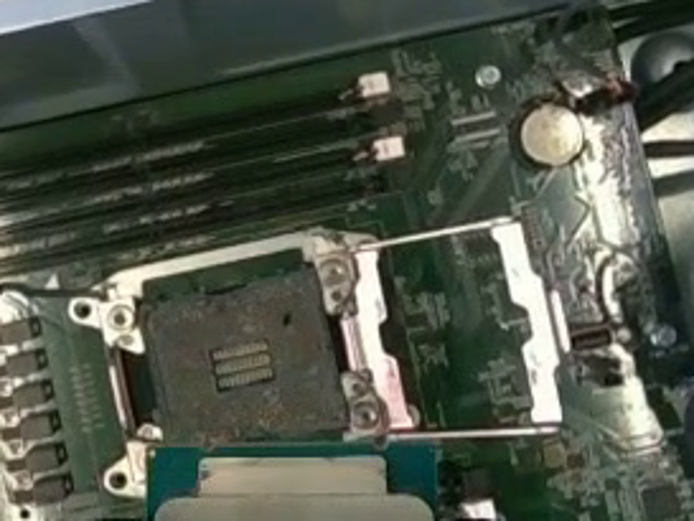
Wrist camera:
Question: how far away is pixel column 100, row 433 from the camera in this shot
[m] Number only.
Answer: 0.324

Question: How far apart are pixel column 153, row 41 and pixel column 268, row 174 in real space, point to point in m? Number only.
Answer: 0.082

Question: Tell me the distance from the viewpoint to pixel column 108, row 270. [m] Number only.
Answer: 0.323

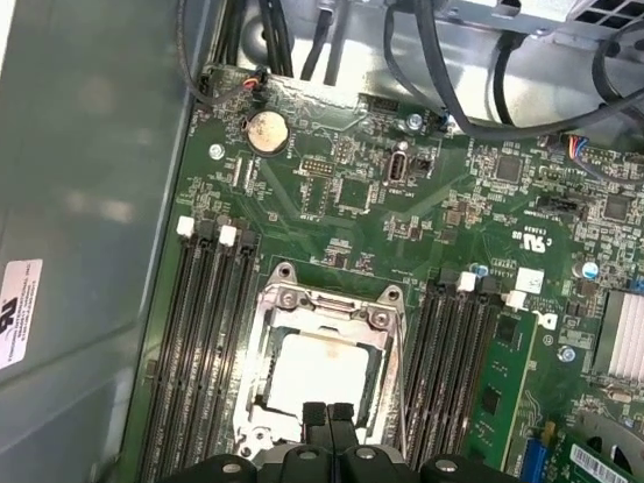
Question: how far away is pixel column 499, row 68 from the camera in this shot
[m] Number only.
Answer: 0.244

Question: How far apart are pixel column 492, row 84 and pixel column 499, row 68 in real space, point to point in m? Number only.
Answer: 0.009

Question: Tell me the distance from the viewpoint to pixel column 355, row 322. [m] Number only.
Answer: 0.227

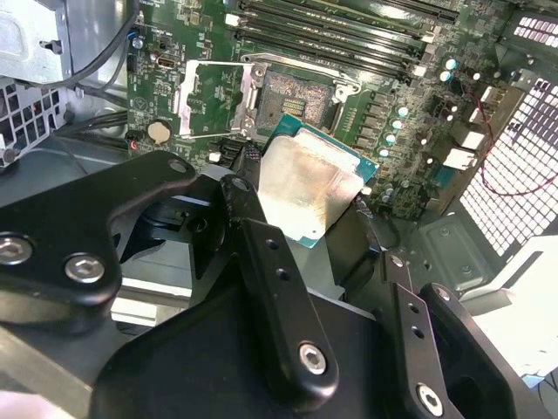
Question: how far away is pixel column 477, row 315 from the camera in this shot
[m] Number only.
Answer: 0.236

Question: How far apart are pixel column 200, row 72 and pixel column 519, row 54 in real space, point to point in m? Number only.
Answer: 0.248

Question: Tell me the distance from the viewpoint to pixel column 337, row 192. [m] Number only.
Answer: 0.142

